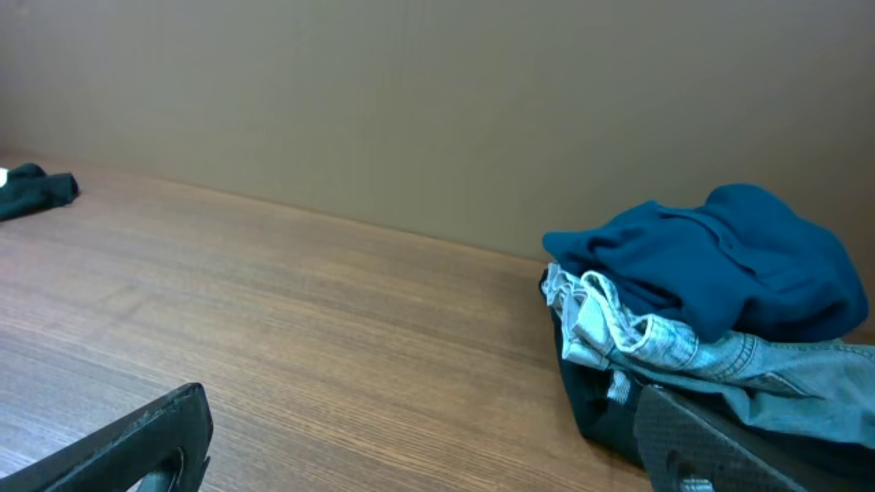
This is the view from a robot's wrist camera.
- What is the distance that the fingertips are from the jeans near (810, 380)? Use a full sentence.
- Distance from the claw tips to the jeans near (810, 380) is estimated at 37.1 centimeters.
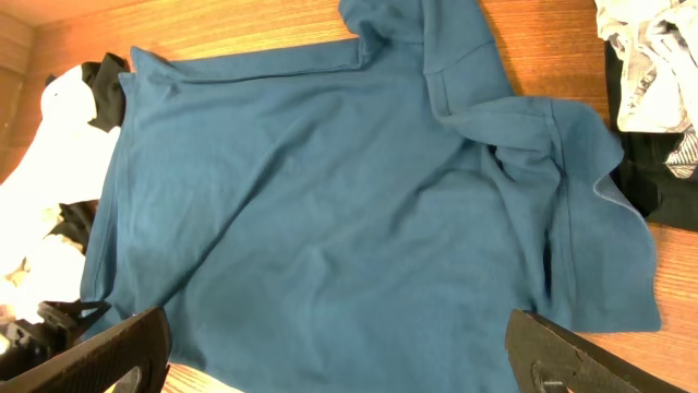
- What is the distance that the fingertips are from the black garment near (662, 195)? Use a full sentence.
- Distance from the claw tips to the black garment near (662, 195) is estimated at 29.9 centimeters.
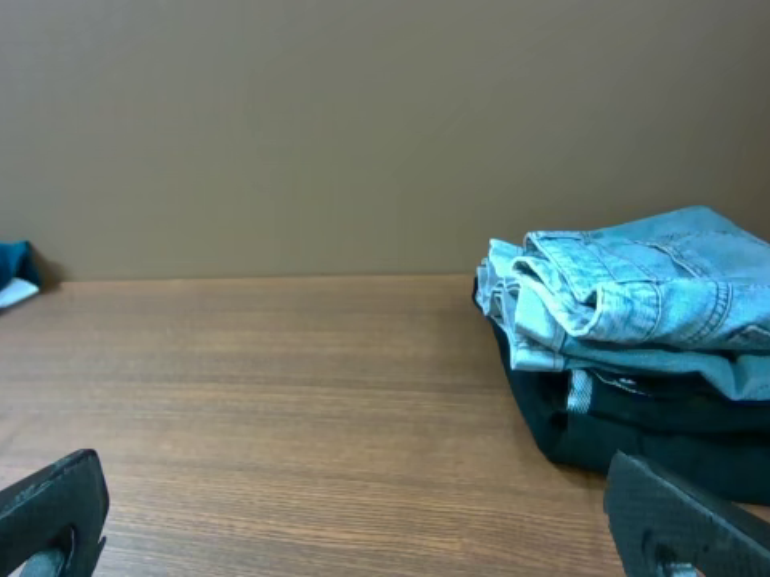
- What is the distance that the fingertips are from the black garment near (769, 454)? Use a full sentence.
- Distance from the claw tips to the black garment near (769, 454) is estimated at 33.2 centimeters.
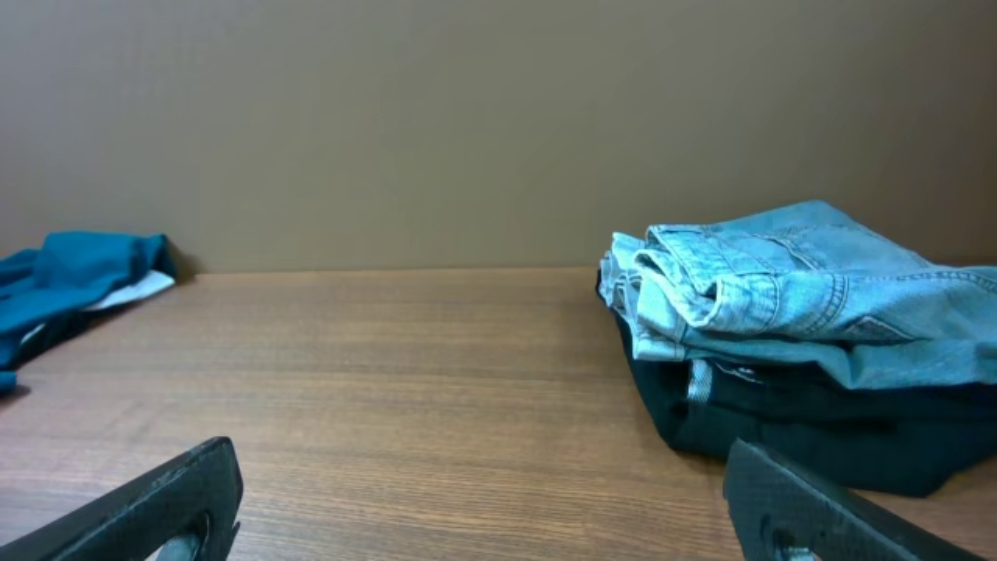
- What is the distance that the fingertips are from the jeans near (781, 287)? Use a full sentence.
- Distance from the claw tips to the jeans near (781, 287) is estimated at 29.8 centimeters.
